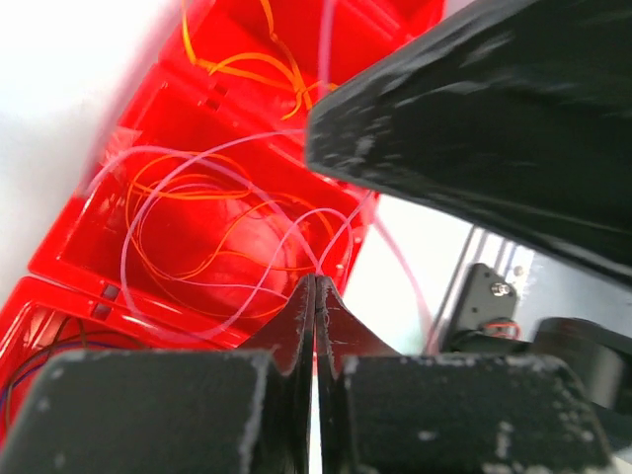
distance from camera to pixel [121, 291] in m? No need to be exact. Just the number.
0.18
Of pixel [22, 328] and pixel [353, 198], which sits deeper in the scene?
pixel [353, 198]
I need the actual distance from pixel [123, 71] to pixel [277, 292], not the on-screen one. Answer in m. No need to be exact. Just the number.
0.19
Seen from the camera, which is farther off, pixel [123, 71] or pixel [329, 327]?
pixel [123, 71]
